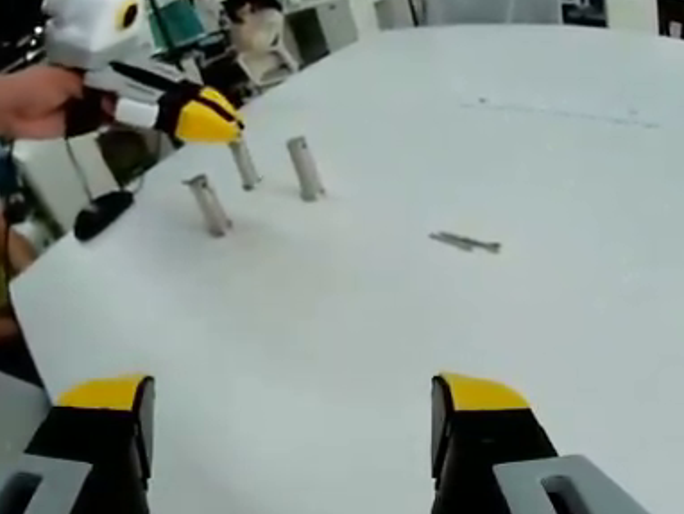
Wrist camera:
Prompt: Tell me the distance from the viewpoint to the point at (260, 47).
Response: 2.068m

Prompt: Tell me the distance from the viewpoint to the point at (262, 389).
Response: 0.230m

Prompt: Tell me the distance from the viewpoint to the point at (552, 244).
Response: 0.261m

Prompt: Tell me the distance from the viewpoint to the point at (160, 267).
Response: 0.357m

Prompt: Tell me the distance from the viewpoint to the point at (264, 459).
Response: 0.192m

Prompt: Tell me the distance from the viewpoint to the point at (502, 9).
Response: 0.849m

